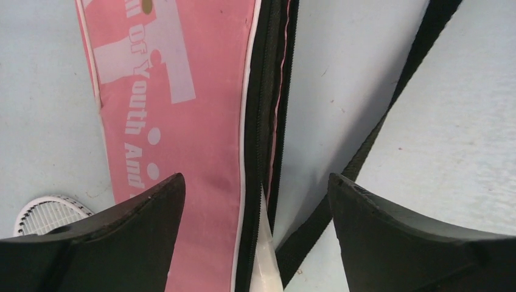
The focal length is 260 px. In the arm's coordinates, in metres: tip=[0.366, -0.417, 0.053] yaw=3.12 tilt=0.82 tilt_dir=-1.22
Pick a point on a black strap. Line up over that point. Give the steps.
Black strap: pixel (294, 249)
Where the gripper would land: (257, 177)
Gap right in the image ≈ 0.014 m
Gap up in the image ≈ -0.062 m
Image right, in the arm's axes = (cos(yaw), sin(yaw)) = (cos(3.12), sin(3.12)) = (-1.000, 0.022)
Image up, in the arm's axes = (-sin(yaw), cos(yaw)) = (-0.022, -1.000)
Move = gap right × image right + gap up × image up = 0.014 × (-1.000, 0.022) + (-0.062) × (-0.022, -1.000) = (-0.013, 0.062) m
Target = tip + move = (0.366, -0.417) + (-0.013, 0.062) = (0.353, -0.355) m
Length of the move = √((-0.013)² + 0.062²) = 0.063 m
Lined up already (within 0.02 m)? 0.063 ≥ 0.02, so no
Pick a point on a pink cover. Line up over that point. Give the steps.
Pink cover: pixel (165, 45)
Where the gripper would land: (257, 177)
Gap right in the image ≈ -0.065 m
Gap up in the image ≈ 0.080 m
Image right, in the arm's axes = (cos(yaw), sin(yaw)) = (cos(3.12), sin(3.12)) = (-1.000, 0.022)
Image up, in the arm's axes = (-sin(yaw), cos(yaw)) = (-0.022, -1.000)
Move = gap right × image right + gap up × image up = -0.065 × (-1.000, 0.022) + 0.080 × (-0.022, -1.000) = (0.063, -0.081) m
Target = tip + move = (0.366, -0.417) + (0.063, -0.081) = (0.429, -0.498) m
Length of the move = √(0.063² + (-0.081)²) = 0.103 m
Lined up already (within 0.02 m)? 0.103 ≥ 0.02, so no
